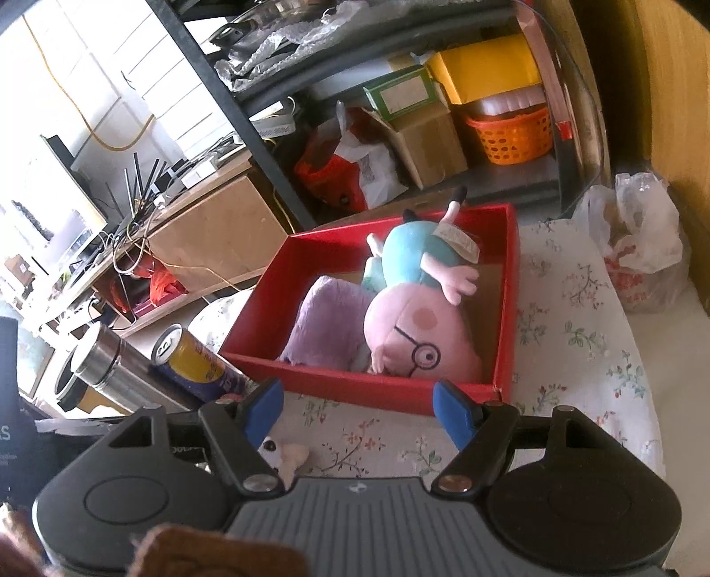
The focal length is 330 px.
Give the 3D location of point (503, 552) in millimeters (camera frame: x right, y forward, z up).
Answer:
(23, 37, -38)

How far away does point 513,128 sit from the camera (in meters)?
0.561

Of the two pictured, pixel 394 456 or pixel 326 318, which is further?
pixel 326 318

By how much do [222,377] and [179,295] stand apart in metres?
0.730

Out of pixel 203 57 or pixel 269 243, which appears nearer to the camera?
pixel 203 57

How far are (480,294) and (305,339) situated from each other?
17.3 centimetres

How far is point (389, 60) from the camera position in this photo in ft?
2.321

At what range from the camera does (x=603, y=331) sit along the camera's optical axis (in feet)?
0.745

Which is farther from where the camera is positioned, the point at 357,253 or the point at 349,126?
the point at 349,126

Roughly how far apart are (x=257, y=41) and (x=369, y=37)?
0.194 metres

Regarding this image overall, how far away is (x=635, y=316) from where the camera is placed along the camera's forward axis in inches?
17.20

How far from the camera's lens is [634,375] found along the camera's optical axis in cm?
19.1

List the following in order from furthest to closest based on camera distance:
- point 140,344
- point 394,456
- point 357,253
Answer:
point 140,344 > point 357,253 > point 394,456

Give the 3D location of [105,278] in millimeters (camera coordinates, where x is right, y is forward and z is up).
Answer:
(-893, 918, 104)

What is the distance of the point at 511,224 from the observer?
0.265m

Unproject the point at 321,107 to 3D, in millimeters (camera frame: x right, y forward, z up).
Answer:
(-104, 807, 567)

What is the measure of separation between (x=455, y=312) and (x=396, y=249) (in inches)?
3.00

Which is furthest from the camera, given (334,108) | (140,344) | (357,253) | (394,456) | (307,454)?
(140,344)

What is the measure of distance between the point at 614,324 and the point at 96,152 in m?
1.512

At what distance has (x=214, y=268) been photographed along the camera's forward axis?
0.821m

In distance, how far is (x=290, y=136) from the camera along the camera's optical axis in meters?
0.661

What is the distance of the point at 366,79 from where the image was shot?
75.5cm

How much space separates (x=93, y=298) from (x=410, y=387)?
1.246 metres
